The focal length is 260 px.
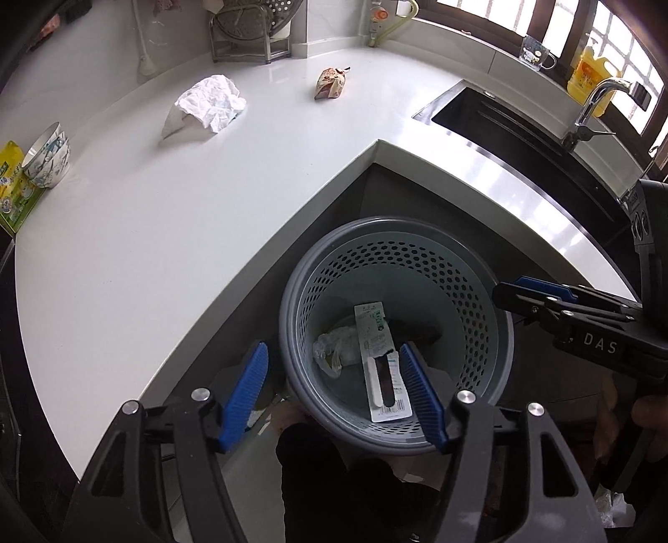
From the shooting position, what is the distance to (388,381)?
1.069ft

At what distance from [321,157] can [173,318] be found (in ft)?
0.670

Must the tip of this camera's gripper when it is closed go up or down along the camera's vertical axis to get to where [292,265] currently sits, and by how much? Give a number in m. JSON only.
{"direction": "up", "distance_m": 0.050}

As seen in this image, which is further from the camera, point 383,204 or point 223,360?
point 383,204

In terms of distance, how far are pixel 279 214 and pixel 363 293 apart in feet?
0.835

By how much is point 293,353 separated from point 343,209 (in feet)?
0.613

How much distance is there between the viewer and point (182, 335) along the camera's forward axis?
0.154 meters

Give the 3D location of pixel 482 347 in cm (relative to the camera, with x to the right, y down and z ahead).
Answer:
(19.4, 8.9, 28.5)

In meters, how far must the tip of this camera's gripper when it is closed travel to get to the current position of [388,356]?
0.252

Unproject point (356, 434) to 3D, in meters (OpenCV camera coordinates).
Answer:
(0.019, 0.134, 0.191)

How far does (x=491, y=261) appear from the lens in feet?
1.008

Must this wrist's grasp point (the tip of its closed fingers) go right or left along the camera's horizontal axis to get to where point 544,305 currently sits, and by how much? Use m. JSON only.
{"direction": "right", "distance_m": 0.130}

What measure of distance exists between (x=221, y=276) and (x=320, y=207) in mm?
118

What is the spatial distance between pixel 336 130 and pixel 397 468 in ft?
3.219

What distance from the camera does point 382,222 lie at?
29.4 cm

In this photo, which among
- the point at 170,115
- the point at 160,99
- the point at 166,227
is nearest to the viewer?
the point at 166,227

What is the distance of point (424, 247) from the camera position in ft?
1.065

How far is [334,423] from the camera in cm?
19.7

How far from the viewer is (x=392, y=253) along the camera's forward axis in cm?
34.7

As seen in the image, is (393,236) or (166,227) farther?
(393,236)

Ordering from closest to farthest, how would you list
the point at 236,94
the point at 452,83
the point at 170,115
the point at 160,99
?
the point at 170,115 → the point at 236,94 → the point at 160,99 → the point at 452,83

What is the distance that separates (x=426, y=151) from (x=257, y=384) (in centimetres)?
29.2

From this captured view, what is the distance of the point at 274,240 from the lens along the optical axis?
200 mm

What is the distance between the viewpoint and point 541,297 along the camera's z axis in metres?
0.125

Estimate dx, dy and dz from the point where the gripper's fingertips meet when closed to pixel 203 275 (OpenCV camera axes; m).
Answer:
(-0.098, -0.038, 0.045)

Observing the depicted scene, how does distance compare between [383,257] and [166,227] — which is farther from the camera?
[383,257]

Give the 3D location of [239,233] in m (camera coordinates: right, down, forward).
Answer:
(-0.075, -0.037, 0.194)
